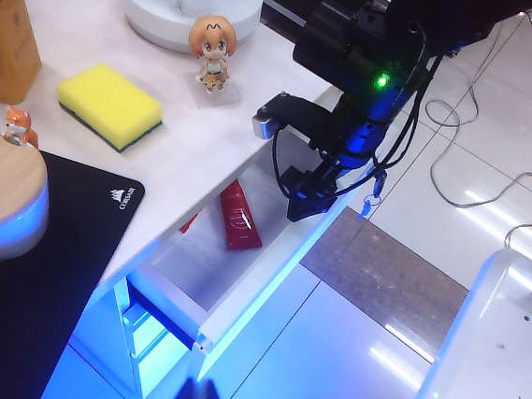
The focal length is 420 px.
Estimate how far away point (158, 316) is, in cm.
51.7
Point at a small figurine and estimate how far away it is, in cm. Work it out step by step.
Pixel: (212, 39)
Edges: (206, 16), (223, 84)
Size in pixels = √((223 − 206)² + (84 − 16)²) = 70 px
True size ≈ 7.9 cm
Distance from the camera = focal length × true size ÷ size in pixels = 420 × 7.9 ÷ 70 = 47.4 cm
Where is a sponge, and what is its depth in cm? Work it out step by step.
Pixel: (117, 109)
Edges: (75, 76), (146, 133)
Size in pixels = √((146 − 75)² + (133 − 76)²) = 91 px
True size ≈ 10.3 cm
Distance from the camera = focal length × true size ÷ size in pixels = 420 × 10.3 ÷ 91 = 47.5 cm
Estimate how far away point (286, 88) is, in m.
0.590
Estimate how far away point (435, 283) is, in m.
1.355
